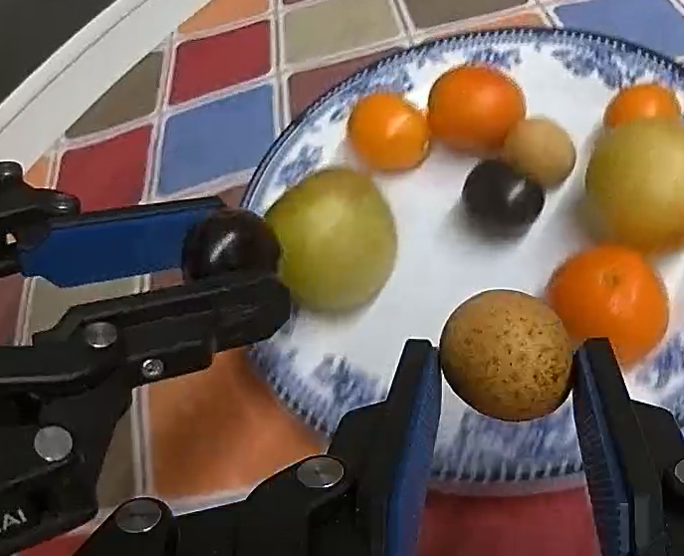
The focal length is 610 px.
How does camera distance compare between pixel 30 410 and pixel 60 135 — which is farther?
pixel 60 135

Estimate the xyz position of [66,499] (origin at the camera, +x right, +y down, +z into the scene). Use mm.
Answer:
(-45, 35, 86)

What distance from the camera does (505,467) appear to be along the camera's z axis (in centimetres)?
16.8

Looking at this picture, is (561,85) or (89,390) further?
(561,85)

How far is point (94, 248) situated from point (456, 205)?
14.3cm

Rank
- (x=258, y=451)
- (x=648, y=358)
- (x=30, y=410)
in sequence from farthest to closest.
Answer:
1. (x=258, y=451)
2. (x=648, y=358)
3. (x=30, y=410)

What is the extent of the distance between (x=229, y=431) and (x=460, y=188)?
0.429 feet

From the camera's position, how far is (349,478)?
84 mm

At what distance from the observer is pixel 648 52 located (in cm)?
24.2

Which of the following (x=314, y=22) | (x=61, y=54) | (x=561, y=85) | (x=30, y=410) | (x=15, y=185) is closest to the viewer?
(x=30, y=410)

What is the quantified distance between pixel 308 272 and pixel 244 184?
10.0 cm

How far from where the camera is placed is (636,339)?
16.4 centimetres

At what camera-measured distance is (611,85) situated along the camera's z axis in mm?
245

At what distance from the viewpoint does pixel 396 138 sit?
242 mm

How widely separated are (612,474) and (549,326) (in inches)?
1.59

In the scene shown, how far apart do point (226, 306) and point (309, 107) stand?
171 millimetres

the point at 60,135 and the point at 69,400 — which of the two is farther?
the point at 60,135

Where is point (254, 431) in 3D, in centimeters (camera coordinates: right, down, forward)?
(-3.3, 5.4, 21.4)

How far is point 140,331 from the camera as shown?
0.120 meters

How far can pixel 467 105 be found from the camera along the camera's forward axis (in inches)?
9.11

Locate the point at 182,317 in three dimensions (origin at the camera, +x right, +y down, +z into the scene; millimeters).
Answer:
(-34, 9, 128)

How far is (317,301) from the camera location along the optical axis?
211mm

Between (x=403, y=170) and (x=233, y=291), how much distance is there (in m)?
0.139
